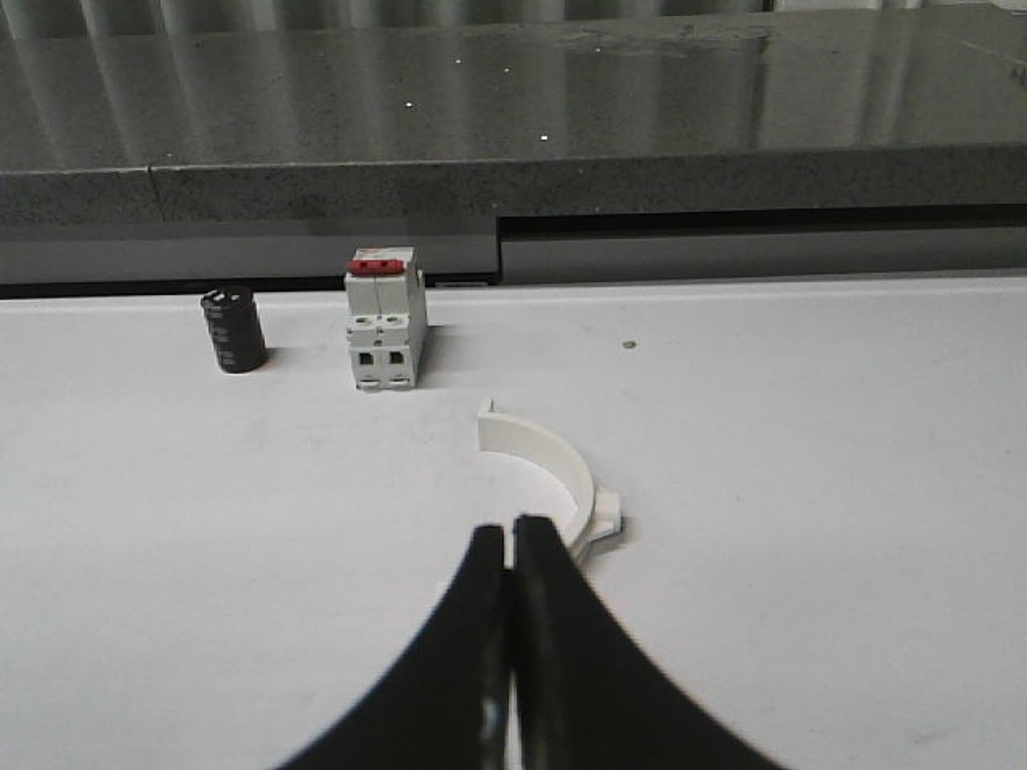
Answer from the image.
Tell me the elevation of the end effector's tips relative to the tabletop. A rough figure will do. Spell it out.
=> Sixteen centimetres
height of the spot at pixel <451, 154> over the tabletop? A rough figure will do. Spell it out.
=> Ten centimetres
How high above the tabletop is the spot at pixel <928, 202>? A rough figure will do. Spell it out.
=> Six centimetres
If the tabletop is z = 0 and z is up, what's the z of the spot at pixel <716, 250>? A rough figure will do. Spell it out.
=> Two centimetres
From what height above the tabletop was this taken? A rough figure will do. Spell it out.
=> Twenty-five centimetres
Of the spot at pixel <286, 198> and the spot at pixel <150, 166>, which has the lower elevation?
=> The spot at pixel <286, 198>
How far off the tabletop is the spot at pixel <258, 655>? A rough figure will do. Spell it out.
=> Zero centimetres
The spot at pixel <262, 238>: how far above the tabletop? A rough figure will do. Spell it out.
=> Four centimetres
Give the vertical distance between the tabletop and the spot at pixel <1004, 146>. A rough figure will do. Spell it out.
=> Nine centimetres
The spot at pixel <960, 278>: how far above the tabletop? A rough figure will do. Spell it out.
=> Zero centimetres
